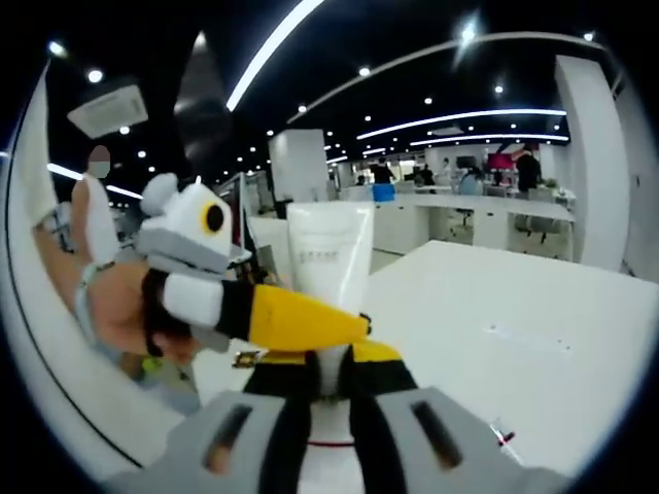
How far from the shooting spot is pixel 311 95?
3052 millimetres

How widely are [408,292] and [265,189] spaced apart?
512.6 centimetres

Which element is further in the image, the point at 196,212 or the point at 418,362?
the point at 418,362

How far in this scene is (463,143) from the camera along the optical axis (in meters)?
5.082

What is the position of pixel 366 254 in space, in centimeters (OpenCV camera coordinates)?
(2.0, 0.5, 12.4)

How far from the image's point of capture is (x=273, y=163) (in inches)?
187.56

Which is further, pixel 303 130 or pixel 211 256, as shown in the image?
pixel 303 130

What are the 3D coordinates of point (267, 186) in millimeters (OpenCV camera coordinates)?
(-1616, -1476, 5128)

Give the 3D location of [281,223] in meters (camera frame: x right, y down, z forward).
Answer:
(-0.517, -0.224, 2.196)

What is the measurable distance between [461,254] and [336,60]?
9.330 ft

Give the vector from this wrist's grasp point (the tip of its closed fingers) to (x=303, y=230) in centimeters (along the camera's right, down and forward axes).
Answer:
(-2.8, -6.4, -0.2)

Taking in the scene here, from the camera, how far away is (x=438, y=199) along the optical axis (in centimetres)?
272.8

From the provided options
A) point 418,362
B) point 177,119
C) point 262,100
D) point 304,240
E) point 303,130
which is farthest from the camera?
point 303,130

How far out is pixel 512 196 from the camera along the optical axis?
283.3cm

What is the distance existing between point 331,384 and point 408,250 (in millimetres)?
2861

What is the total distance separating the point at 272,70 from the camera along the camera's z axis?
212.4 centimetres

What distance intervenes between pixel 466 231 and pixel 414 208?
1.621 m

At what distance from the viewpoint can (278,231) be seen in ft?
6.519

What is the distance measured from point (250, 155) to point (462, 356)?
607.3cm

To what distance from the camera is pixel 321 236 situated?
0.124 m

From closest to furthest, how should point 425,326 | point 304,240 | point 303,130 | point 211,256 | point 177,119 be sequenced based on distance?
point 304,240 < point 211,256 < point 425,326 < point 177,119 < point 303,130

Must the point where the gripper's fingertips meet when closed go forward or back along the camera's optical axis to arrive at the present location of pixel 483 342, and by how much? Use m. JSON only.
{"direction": "forward", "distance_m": 0.222}

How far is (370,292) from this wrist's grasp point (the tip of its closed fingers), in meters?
0.559

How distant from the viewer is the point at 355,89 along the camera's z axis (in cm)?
302.3

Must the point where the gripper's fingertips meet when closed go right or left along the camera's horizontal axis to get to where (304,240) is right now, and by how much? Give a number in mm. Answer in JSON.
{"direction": "left", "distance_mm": 27}

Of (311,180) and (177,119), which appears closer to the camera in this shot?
(177,119)

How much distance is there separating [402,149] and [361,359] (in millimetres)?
6664
